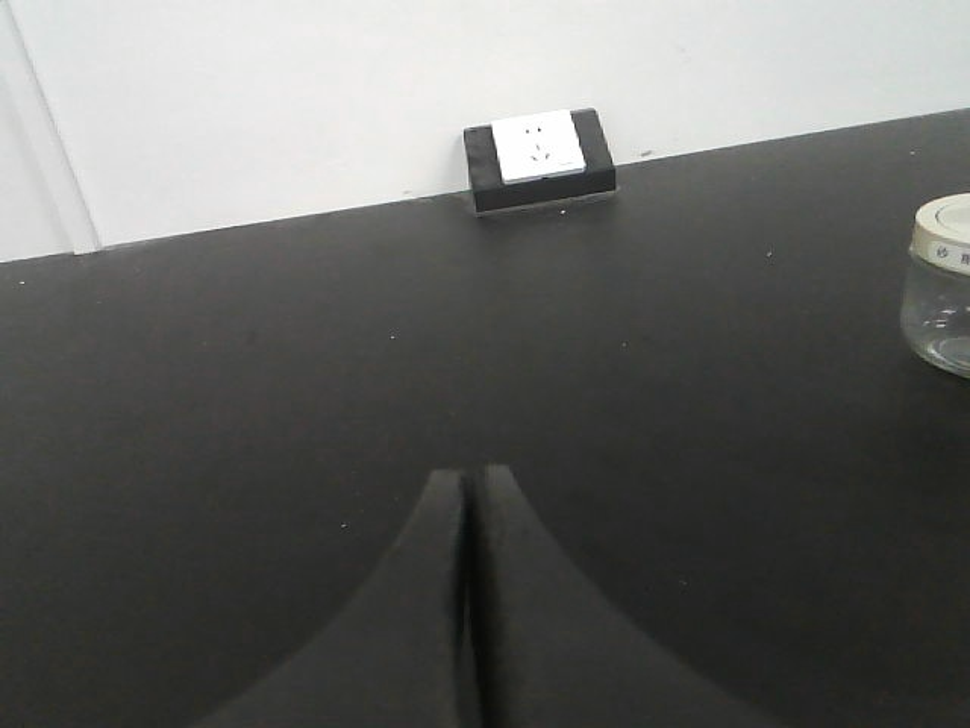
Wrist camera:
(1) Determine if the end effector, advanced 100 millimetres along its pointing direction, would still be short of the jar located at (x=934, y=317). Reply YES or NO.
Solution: YES
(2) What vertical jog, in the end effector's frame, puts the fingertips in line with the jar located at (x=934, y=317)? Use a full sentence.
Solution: The up/down offset of the jar located at (x=934, y=317) from the tool axis, in the gripper frame, is 67 millimetres down.
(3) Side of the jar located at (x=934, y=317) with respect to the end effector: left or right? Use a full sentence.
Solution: The lateral correction needed for the jar located at (x=934, y=317) is to the right.
